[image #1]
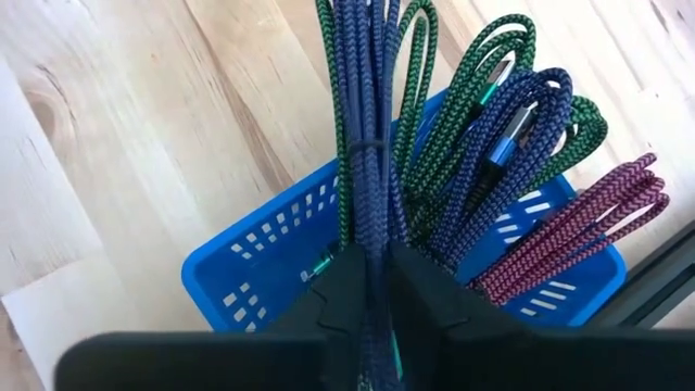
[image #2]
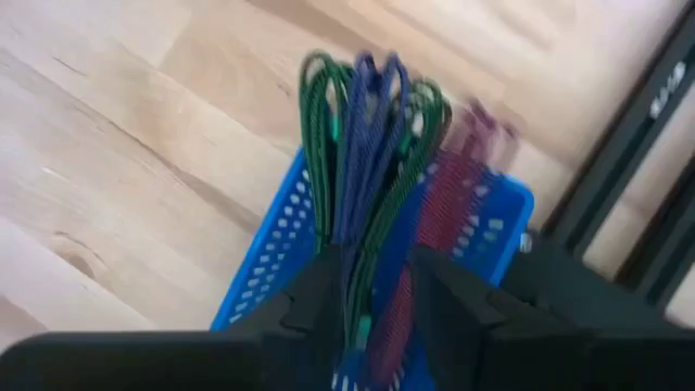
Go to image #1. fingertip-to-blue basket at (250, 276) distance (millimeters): 85
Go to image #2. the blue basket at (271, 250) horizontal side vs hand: left
